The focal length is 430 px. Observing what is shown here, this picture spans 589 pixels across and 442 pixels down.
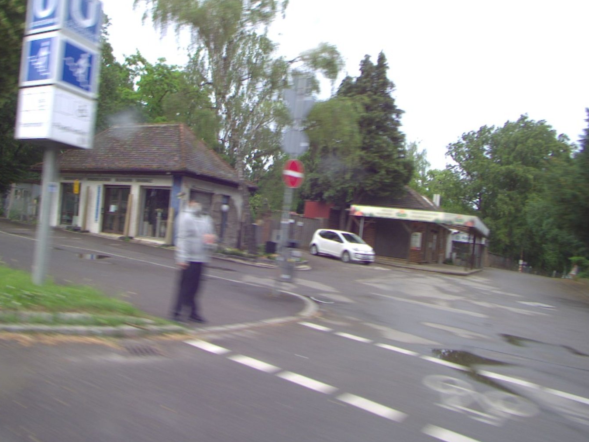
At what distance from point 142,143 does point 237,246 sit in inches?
284

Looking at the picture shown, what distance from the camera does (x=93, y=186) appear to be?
20.9 metres

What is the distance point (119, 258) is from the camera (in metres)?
12.0

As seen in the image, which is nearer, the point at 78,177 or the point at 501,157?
the point at 78,177

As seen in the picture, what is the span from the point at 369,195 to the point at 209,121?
635 inches

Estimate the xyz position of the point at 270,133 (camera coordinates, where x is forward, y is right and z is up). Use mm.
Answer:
(17053, -980, 3316)

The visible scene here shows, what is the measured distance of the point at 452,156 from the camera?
2504 inches

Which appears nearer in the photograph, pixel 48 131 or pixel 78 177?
pixel 48 131

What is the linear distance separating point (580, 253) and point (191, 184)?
41.1 metres

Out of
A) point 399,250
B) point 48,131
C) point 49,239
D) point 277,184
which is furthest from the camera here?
point 399,250

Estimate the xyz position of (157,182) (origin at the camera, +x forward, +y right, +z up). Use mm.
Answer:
(19033, -6186, 1673)

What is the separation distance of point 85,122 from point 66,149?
0.55 meters

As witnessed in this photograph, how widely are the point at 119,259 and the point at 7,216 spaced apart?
16.2 m

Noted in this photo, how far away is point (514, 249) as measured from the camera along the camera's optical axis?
2276 inches

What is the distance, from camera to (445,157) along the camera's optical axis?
62.8m

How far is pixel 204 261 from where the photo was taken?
5.95 m

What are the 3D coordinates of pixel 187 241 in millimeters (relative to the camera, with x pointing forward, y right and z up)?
(5776, -1460, -274)

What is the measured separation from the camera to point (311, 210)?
1140 inches

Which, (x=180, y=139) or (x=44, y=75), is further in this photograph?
(x=180, y=139)

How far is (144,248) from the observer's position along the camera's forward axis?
1680cm

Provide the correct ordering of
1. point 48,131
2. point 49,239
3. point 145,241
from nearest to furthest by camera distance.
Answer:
point 48,131, point 49,239, point 145,241

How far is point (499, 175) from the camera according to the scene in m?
54.1

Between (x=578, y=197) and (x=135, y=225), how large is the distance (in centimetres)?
2139
